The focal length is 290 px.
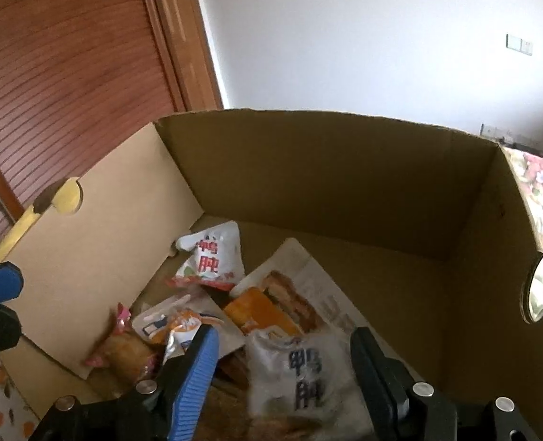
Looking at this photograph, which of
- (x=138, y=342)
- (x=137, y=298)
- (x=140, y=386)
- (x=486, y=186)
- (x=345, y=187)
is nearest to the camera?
(x=140, y=386)

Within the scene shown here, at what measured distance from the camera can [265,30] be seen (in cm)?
158.5

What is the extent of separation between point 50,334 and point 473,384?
286 millimetres

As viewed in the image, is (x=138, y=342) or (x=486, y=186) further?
(x=138, y=342)

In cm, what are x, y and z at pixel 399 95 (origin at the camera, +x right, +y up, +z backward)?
(74.4, 77.3, -151.9)

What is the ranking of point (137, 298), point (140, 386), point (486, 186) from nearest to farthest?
1. point (140, 386)
2. point (486, 186)
3. point (137, 298)

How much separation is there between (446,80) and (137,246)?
174.9 centimetres

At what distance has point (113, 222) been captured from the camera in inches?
9.13

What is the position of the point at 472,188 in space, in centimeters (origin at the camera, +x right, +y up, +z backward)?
(14.2, 2.7, -17.2)

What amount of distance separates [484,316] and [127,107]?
0.990m

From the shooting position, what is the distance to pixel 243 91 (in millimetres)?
1968

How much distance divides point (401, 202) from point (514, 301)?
12.8cm

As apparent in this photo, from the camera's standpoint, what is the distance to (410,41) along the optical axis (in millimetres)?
1269

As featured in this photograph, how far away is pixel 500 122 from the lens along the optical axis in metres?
1.269

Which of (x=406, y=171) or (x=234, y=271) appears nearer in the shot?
(x=406, y=171)

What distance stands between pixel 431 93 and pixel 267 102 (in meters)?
1.098

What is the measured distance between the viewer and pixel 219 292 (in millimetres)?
231

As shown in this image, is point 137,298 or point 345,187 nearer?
point 345,187

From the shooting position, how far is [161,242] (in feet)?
0.909

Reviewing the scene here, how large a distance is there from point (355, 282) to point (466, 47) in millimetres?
1676

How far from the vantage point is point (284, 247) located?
23.8 cm

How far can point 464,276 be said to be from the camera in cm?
17.1

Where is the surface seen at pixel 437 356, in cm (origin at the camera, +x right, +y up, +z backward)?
(11.6, -9.2, -16.3)
